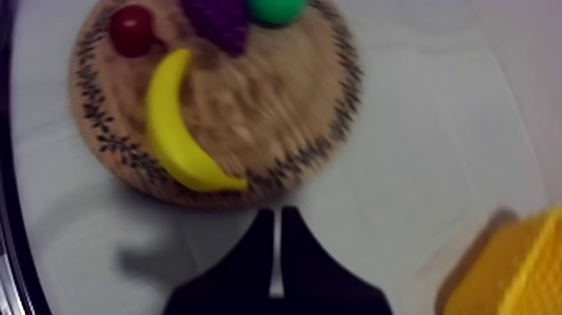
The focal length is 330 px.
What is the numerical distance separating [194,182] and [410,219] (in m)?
0.23

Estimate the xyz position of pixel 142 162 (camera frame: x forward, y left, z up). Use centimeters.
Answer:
(25.7, 12.5, -0.4)

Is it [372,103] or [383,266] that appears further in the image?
[372,103]

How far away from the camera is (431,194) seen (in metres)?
0.35

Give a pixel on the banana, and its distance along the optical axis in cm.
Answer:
(171, 126), 24.3 cm

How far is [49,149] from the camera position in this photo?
0.794 ft

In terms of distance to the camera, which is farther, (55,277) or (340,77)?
(340,77)

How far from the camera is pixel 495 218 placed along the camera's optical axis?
37.0cm

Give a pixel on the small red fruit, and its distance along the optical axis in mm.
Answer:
[132,30], 253 mm

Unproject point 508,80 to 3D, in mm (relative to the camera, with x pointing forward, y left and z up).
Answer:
(443, -365, 131)

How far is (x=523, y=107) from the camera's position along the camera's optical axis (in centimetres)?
43.2

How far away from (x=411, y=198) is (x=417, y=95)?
0.13 metres

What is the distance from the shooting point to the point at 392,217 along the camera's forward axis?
0.33m

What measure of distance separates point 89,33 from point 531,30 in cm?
60.5

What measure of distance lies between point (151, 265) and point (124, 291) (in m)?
0.04

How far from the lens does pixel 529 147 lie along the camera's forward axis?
42.8cm

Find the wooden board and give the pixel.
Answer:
[276,117]

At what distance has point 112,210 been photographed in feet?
0.82

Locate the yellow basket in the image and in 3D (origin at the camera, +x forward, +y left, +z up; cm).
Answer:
(518, 267), at (24.2, -22.0, -10.5)

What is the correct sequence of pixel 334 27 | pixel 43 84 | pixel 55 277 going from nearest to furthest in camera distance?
pixel 55 277 < pixel 43 84 < pixel 334 27

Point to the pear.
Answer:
[276,8]

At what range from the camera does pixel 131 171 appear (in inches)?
9.90
